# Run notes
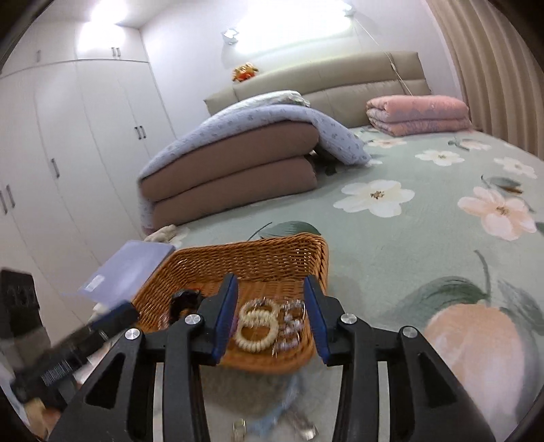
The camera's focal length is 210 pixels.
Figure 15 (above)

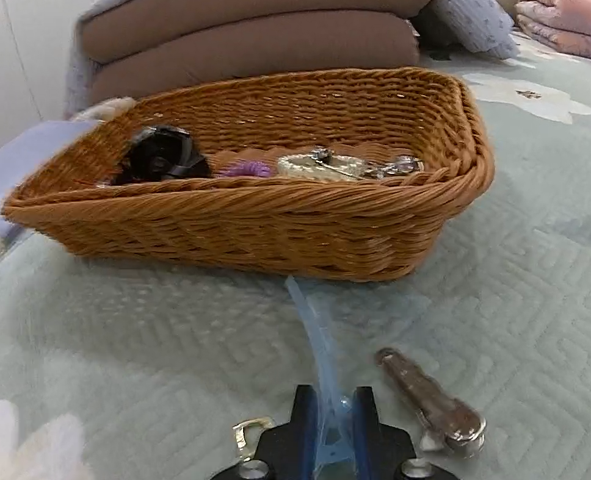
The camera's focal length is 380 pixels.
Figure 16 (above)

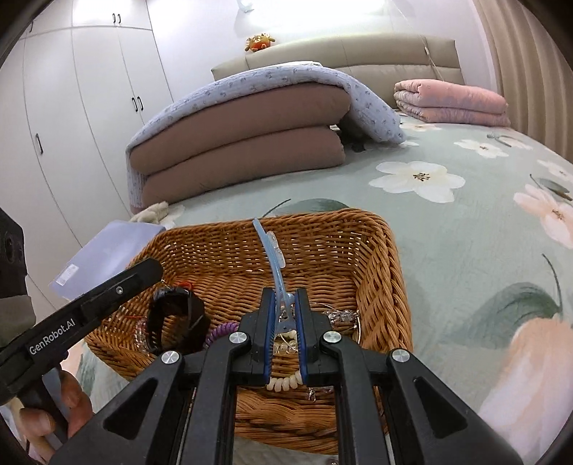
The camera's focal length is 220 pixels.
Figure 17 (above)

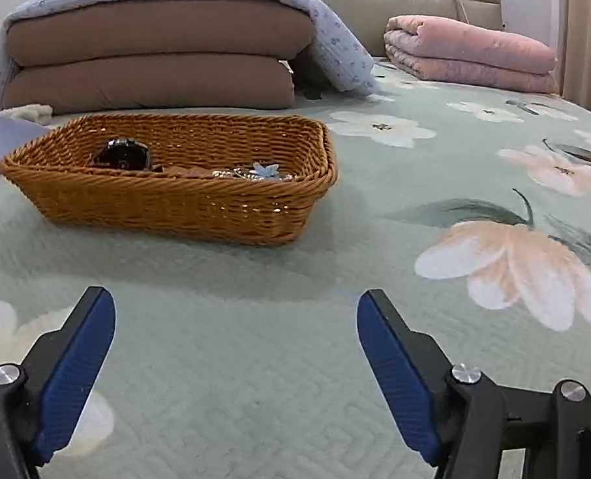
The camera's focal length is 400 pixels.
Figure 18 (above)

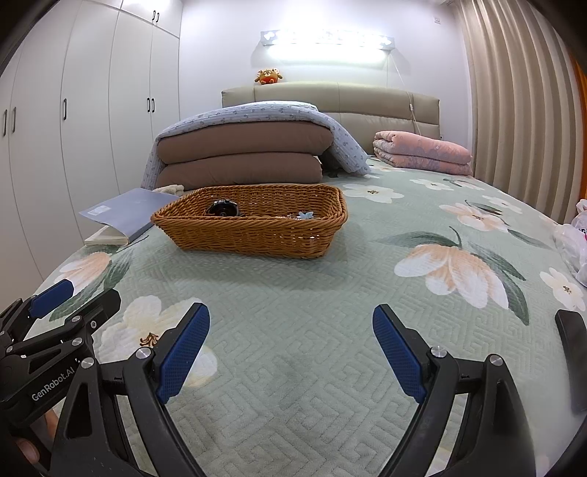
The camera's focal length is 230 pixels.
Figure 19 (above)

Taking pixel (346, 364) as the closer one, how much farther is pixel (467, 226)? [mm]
230
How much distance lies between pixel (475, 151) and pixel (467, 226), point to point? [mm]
2034
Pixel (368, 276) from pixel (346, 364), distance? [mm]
127
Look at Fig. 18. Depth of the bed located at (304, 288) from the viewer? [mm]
272
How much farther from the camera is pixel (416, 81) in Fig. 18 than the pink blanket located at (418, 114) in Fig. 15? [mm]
375
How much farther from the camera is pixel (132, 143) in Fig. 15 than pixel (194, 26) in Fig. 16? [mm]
759
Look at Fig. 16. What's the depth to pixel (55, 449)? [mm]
124
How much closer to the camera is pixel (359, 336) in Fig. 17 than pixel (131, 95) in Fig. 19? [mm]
895
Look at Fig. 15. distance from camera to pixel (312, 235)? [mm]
281
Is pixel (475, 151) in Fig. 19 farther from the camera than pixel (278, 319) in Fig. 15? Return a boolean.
true
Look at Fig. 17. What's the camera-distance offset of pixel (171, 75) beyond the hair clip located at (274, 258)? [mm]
1305
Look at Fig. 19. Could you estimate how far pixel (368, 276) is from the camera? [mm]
259
